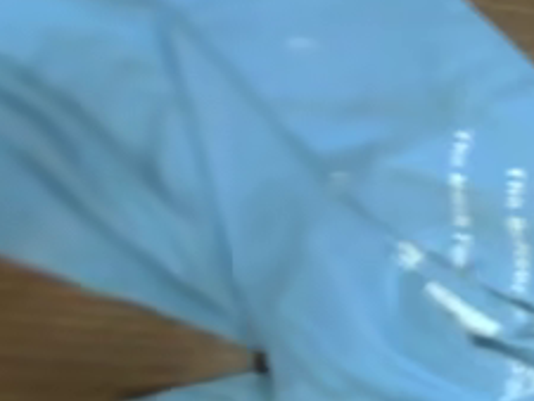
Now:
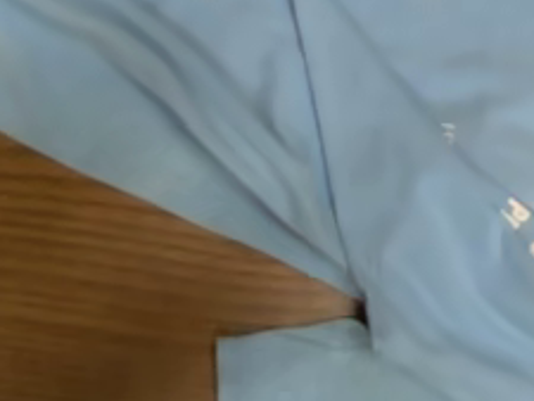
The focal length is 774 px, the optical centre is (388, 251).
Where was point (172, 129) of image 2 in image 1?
[58, 196]
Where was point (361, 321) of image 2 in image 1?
[262, 373]
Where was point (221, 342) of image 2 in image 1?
out of view
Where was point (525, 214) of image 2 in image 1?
[419, 255]
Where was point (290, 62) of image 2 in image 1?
[176, 123]
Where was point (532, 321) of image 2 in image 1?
[435, 359]
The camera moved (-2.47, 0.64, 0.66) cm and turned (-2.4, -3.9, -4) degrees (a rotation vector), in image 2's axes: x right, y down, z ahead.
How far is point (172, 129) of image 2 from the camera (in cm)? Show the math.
Same point in image 1: (58, 196)
Lens distortion: small
Corrected for the turn = (58, 196) rotated by (2.4, 3.9, 4) degrees = (123, 145)
Disparity in x = 123 - 172 = -49 px
Pixels from centre = 123 - 388 = -265 px
Depth = (focal length * move right - pixels from centre * move ahead) / disparity = (774 * (-2.47) - (-265) * 0.66) / (-49) = (-1911.78 - (-174.9)) / (-49) = -1736.88 / (-49) = 35.4 cm
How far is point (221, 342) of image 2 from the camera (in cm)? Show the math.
Same point in image 1: out of view, so can't triangulate
Depth: about 35.7 cm
